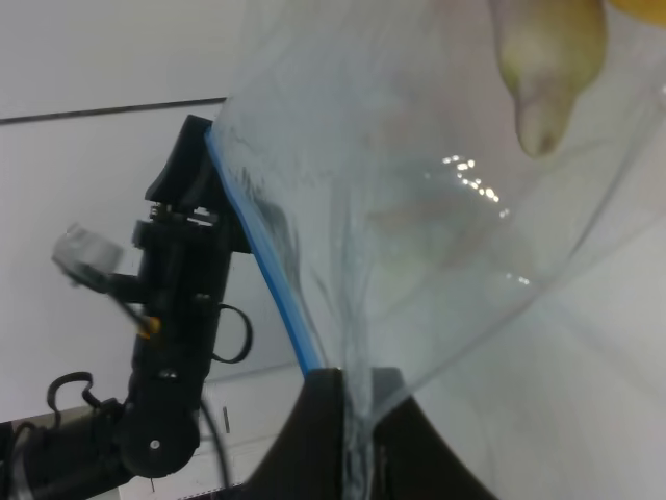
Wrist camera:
The camera's distance to the spot at pixel x=122, y=152 comes out to 57.2 cm.
The segment joining the spot at pixel x=88, y=72 and the spot at pixel x=51, y=48 has a length of 3.2 cm.
The camera sees the spot at pixel x=132, y=174 at a depth of 58.1 cm.
The range from the camera to the spot at pixel x=51, y=48 is 51.8 cm.
